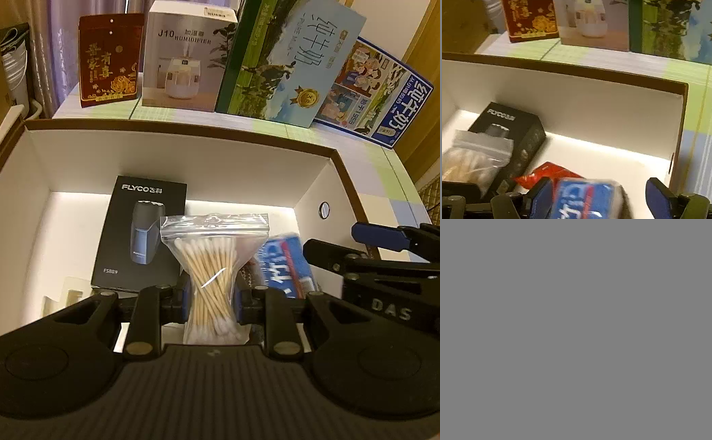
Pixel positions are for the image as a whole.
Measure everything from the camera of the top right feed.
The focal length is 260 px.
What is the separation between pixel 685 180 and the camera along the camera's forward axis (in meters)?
0.266

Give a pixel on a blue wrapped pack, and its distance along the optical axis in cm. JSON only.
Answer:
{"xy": [581, 215], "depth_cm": 20.6}

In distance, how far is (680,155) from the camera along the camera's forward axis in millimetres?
291

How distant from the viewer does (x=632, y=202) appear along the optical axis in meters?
0.258

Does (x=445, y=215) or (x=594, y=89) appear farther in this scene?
(x=594, y=89)

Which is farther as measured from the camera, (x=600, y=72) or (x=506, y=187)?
(x=506, y=187)

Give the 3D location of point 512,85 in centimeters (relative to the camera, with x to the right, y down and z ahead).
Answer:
(-7.5, -2.8, 29.7)

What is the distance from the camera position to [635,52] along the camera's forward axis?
17.39 inches

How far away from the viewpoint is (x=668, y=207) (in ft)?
0.302

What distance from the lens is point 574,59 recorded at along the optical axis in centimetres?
45.1

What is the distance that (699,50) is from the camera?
0.389m

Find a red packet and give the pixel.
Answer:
(542, 172)

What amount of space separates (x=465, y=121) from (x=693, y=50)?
38.1 cm

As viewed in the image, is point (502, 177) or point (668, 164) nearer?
point (502, 177)

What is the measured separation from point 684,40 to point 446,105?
1.290 feet

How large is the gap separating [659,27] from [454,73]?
31.5cm

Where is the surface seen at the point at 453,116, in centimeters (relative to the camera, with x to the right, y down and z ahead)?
(-20.0, 1.0, 38.9)

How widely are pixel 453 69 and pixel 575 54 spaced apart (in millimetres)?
220

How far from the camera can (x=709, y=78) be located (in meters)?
0.377
